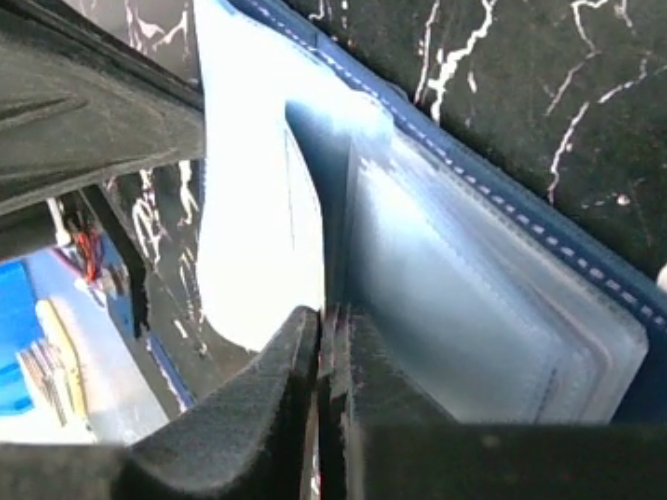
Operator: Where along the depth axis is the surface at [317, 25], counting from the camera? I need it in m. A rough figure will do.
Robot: About 0.16 metres
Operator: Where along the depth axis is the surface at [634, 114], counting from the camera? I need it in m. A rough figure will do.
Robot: About 0.10 metres
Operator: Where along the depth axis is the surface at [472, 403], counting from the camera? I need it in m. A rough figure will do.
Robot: About 0.13 metres
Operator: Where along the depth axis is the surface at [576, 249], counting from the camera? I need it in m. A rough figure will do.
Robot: About 0.11 metres
